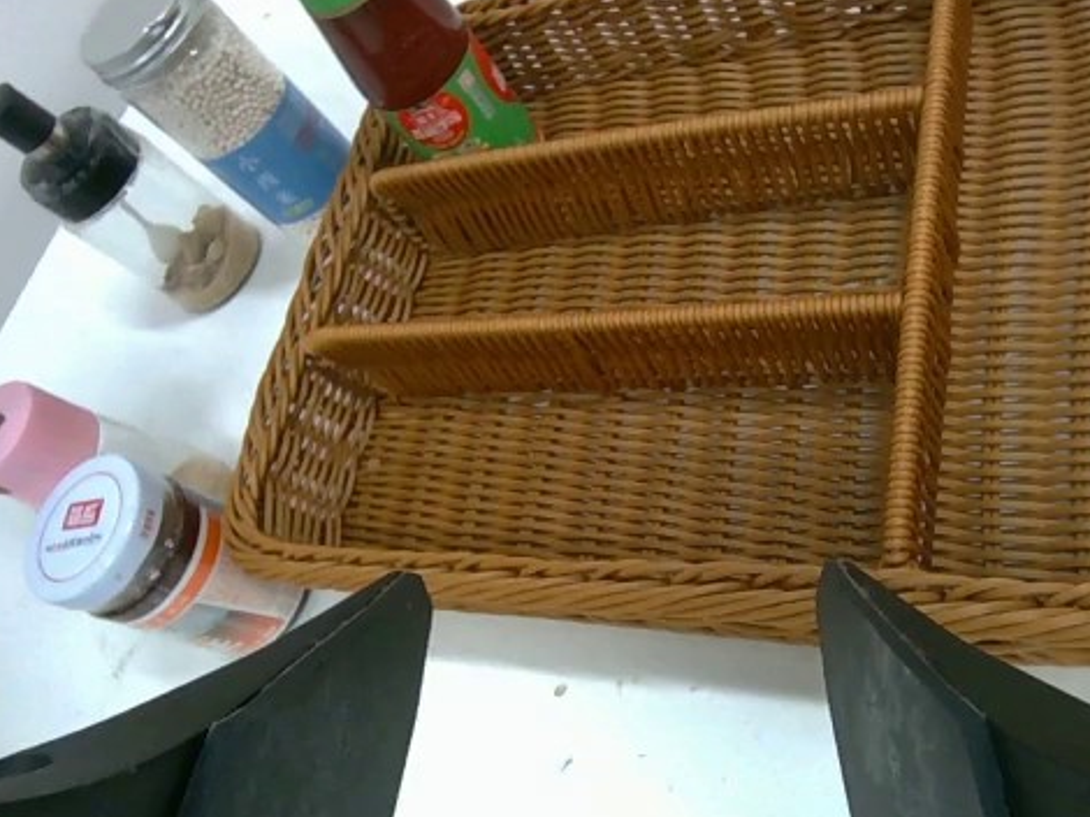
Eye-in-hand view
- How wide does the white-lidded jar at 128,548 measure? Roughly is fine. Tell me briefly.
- Roughly 55 mm.
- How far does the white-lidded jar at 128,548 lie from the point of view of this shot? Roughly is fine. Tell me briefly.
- The white-lidded jar at 128,548 sits about 338 mm away.
